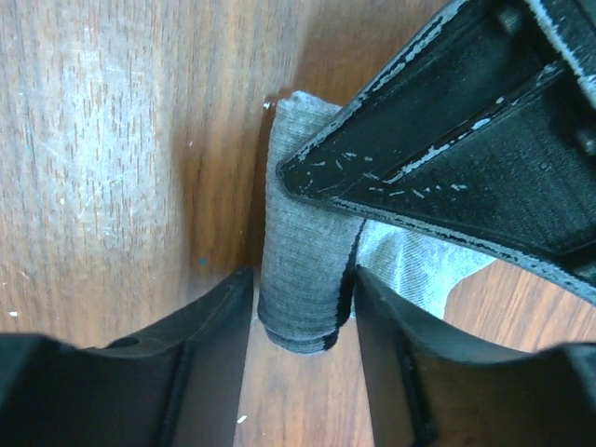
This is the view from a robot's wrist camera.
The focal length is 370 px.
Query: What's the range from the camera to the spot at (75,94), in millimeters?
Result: It's about 115 millimeters away.
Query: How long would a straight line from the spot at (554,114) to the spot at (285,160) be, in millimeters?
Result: They're about 72 millimeters apart.
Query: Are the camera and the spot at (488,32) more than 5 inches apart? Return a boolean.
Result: False
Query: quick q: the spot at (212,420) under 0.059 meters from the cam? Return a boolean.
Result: False
